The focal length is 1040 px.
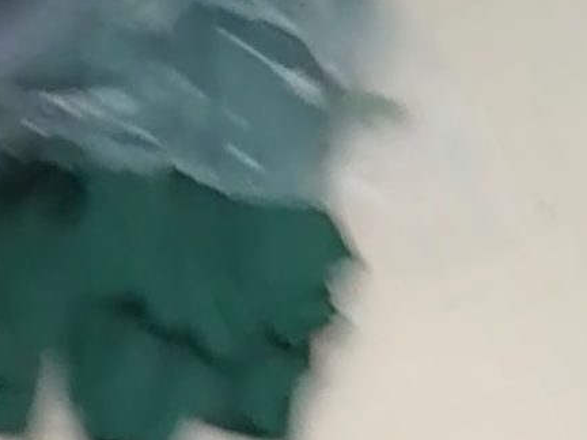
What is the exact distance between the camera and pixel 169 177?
413 millimetres

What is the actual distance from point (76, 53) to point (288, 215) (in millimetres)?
111

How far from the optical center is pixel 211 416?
38.5 cm

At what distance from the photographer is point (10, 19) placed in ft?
1.440

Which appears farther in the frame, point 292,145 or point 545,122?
point 545,122

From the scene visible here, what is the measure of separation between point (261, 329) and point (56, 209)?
0.331ft

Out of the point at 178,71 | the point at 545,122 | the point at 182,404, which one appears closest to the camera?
the point at 182,404

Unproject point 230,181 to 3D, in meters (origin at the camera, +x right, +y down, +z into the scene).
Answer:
(-0.025, -0.015, 0.412)

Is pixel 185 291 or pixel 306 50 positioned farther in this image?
pixel 306 50

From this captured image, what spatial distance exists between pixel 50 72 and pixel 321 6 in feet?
0.433

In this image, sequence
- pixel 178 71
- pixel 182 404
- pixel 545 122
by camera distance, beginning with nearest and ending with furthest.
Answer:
pixel 182 404 < pixel 178 71 < pixel 545 122

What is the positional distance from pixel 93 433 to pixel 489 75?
0.267 meters

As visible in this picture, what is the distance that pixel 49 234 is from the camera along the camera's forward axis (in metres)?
0.418

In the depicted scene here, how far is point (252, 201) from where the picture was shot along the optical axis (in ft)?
1.357

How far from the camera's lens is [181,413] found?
382 millimetres

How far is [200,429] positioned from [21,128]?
14.1 cm

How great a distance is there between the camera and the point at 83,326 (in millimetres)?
395

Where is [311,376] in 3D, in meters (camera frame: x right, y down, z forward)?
(0.006, 0.059, 0.398)

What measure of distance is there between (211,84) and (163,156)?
0.038 m

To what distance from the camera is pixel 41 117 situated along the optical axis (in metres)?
0.416

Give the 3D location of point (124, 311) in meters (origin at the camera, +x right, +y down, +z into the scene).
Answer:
(-0.065, 0.035, 0.397)

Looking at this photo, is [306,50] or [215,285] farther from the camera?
[306,50]

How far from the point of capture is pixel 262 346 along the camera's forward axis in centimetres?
39.8
